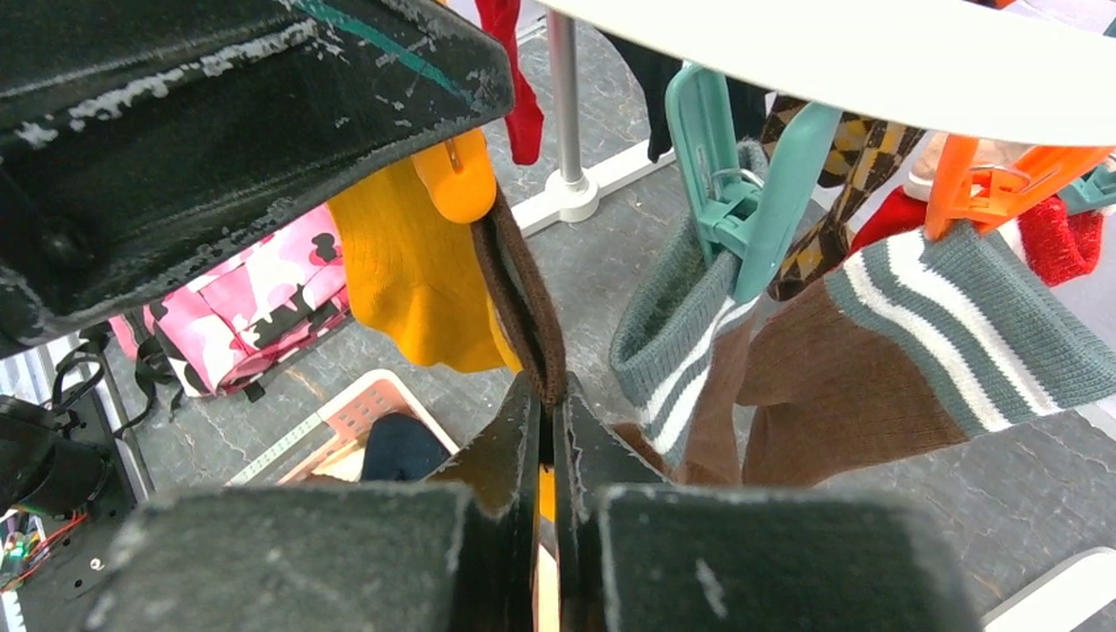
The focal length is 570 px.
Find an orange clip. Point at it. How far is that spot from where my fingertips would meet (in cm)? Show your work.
Where the fingertips would meet: at (549, 382), depth ≈ 15.0 cm
Orange clip: at (452, 163), depth ≈ 11.5 cm
Ahead = object depth - fingertip depth = 11.5 - 15.0 = -3.5 cm
Right of the fingertips ≈ -1.9 cm
Down from the fingertips ≈ -4.8 cm
Distance = √(ahead² + right² + down²) = √((-3.5)² + (-1.9)² + (-4.8)²) = 6.2 cm
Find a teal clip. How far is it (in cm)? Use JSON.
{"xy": [745, 210], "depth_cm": 12.1}
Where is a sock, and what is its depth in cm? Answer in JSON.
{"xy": [928, 349], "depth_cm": 19.0}
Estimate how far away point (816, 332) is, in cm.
22.2
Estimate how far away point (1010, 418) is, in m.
0.174
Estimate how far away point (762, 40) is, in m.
0.078
